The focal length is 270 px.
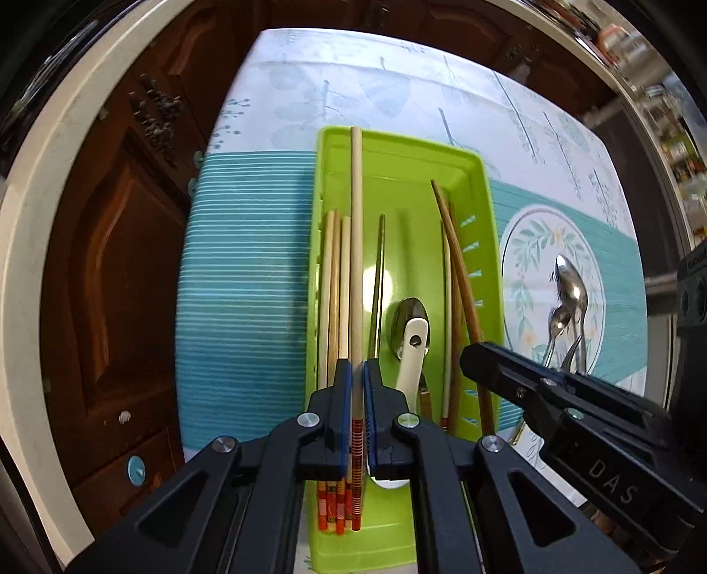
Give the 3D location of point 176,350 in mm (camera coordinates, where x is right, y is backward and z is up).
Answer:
(-122, -159, -36)

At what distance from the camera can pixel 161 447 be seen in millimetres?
259

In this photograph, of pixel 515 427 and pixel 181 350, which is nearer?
pixel 181 350

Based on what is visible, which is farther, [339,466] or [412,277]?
[412,277]

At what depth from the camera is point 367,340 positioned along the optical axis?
0.18 m

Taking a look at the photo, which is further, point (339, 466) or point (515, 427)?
point (515, 427)

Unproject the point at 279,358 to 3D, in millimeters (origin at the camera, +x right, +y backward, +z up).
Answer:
(-47, -170, -38)

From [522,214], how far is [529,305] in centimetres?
9.0

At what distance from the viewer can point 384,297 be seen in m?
0.18

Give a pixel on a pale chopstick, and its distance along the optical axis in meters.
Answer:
(355,247), 0.126 meters

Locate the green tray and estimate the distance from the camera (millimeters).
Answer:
(481, 176), 162 millimeters

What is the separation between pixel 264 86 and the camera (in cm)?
19.4

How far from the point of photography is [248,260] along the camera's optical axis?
17.5cm

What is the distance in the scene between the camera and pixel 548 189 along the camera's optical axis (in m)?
0.23

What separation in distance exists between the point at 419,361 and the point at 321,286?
76mm

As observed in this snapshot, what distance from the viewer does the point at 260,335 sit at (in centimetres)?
17.0

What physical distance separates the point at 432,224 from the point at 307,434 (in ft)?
0.57

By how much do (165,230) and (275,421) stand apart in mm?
313

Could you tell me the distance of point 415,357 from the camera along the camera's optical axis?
0.493ft
